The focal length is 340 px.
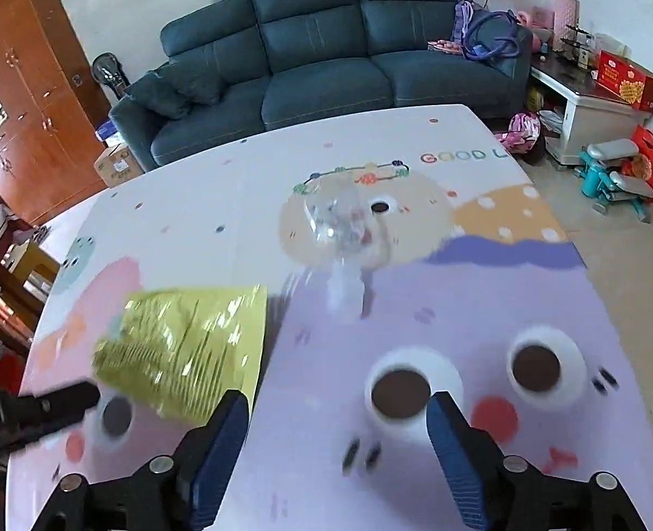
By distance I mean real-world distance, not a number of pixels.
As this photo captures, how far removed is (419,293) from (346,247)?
0.074m

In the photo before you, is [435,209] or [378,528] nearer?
[378,528]

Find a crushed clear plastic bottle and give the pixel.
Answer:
[342,235]

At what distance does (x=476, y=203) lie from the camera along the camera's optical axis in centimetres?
29.7

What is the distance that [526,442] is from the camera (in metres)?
0.173

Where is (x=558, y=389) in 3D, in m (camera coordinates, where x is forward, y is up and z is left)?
(0.188, -0.085, -0.169)

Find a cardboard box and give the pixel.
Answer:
(118, 164)

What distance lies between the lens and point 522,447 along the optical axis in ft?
0.564

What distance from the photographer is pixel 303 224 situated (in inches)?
12.08

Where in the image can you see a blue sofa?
(323, 44)

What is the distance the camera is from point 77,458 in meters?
0.199

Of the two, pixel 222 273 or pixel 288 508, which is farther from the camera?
pixel 222 273

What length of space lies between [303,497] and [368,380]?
0.091 meters

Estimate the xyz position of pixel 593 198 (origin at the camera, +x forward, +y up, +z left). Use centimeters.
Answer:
(126.5, 37.8, -132.6)

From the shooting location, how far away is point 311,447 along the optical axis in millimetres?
196

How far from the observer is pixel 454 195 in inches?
12.04

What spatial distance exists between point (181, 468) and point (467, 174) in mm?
348

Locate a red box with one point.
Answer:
(629, 82)

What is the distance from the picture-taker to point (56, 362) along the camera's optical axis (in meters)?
0.258

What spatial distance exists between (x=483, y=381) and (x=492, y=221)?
0.499 ft
